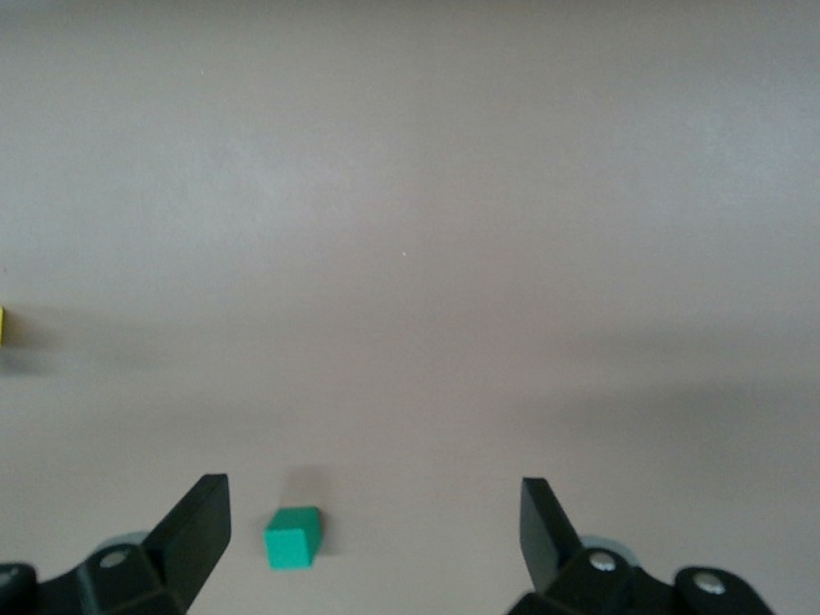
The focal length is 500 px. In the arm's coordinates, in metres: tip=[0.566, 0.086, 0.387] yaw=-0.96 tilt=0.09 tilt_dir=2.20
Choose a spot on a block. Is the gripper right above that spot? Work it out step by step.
Block: pixel (295, 528)
Where the gripper would land: (433, 321)
Error right in the image: about -0.152 m
Error up in the image: about -0.228 m
Image right, in the arm's axes = (cos(yaw), sin(yaw)) = (cos(-0.96), sin(-0.96)) = (0.574, -0.819)
Image up, in the arm's axes = (-sin(yaw), cos(yaw)) = (0.819, 0.574)
Move = error right * image right + error up * image up = -0.152 * (0.574, -0.819) + (-0.228) * (0.819, 0.574) = (-0.274, -0.006) m
Goal = tip + move = (0.566, 0.086) + (-0.274, -0.006) = (0.292, 0.080) m
Length of the move = sqrt((-0.274)^2 + (-0.006)^2) = 0.274 m
Lined up (within 0.02 m)? 0.274 >= 0.02, so no
